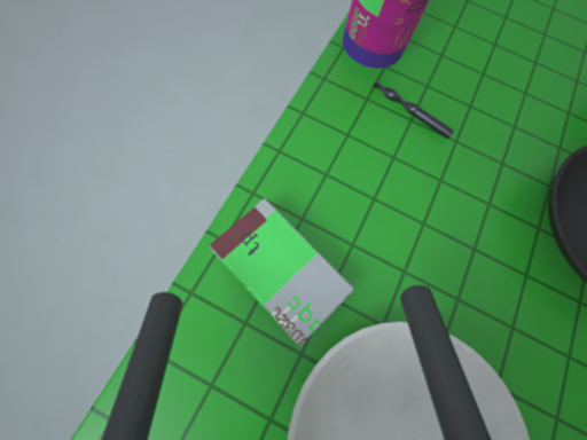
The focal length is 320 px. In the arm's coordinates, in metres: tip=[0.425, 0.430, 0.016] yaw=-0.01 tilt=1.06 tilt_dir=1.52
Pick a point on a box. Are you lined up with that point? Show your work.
Box: at (281, 270)
Going straight down, the gripper lands at: (286, 303)
Gap right in the image ~ -0.002 m
Gap up in the image ~ 0.018 m
Image right, in the arm's axes = (cos(yaw), sin(yaw)) = (cos(-0.01), sin(-0.01)) = (1.000, -0.010)
Image up, in the arm's axes = (-sin(yaw), cos(yaw)) = (0.010, 1.000)
Move = gap right * image right + gap up * image up = -0.002 * (1.000, -0.010) + 0.018 * (0.010, 1.000) = (-0.002, 0.018) m
New position = tip + move = (0.425, 0.430) + (-0.002, 0.018) = (0.423, 0.448) m
Length of the move = sqrt((-0.002)**2 + 0.018**2) = 0.018 m
Lined up (within 0.02 m)? 0.018 < 0.02, so yes
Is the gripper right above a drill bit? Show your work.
Drill bit: at (415, 111)
Going straight down, the gripper lands at: (286, 303)
Gap right in the image ~ 0.101 m
Gap up in the image ~ 0.140 m
Image right, in the arm's axes = (cos(yaw), sin(yaw)) = (cos(-0.01), sin(-0.01)) = (1.000, -0.010)
Image up, in the arm's axes = (-sin(yaw), cos(yaw)) = (0.010, 1.000)
Move = gap right * image right + gap up * image up = 0.101 * (1.000, -0.010) + 0.140 * (0.010, 1.000) = (0.102, 0.139) m
New position = tip + move = (0.425, 0.430) + (0.102, 0.139) = (0.527, 0.569) m
Length of the move = sqrt(0.102**2 + 0.139**2) = 0.172 m
Lined up (within 0.02 m)? 0.172 >= 0.02, so no
